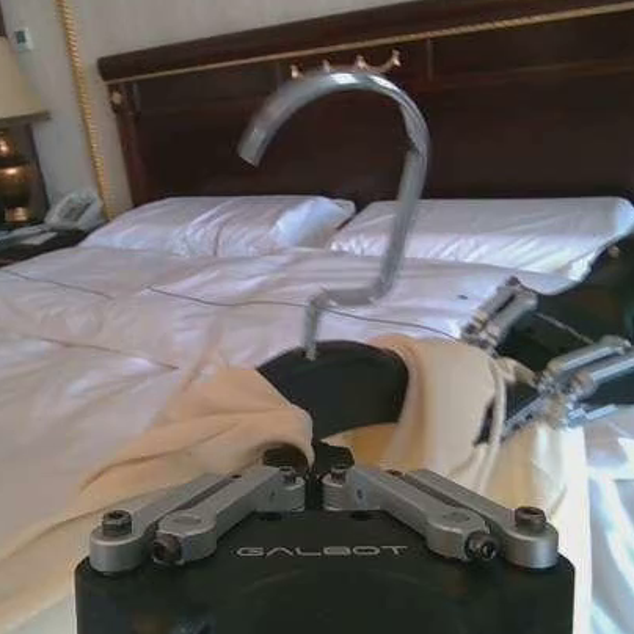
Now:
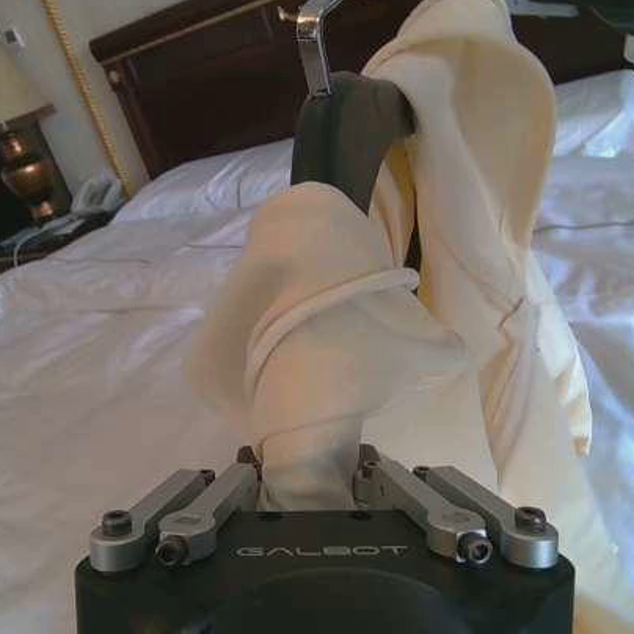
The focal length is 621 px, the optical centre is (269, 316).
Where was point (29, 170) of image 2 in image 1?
[10, 172]
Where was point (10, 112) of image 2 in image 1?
[2, 111]
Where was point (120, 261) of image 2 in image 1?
[78, 289]
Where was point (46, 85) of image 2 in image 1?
[46, 92]
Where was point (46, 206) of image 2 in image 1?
[20, 211]
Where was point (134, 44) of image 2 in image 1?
[142, 71]
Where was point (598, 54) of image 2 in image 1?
[596, 176]
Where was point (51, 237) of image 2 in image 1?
[17, 245]
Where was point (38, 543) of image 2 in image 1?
out of view
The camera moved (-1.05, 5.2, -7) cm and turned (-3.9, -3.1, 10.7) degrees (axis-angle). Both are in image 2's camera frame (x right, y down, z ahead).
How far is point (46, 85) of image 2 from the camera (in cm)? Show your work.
Match in image 1: (46, 92)
Lens distortion: small
Without the rotation = (46, 92) rotated by (3.9, 3.1, -10.7) degrees = (37, 91)
Parallax in x = 37 - 46 = -9 px, too small to triangulate
Depth: about 263.1 cm
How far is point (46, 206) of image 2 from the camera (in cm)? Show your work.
Match in image 1: (20, 211)
Lens distortion: small
Without the rotation = (20, 211) rotated by (3.9, 3.1, -10.7) degrees = (37, 215)
Parallax in x = 37 - 46 = -9 px, too small to triangulate
Depth: about 266.9 cm
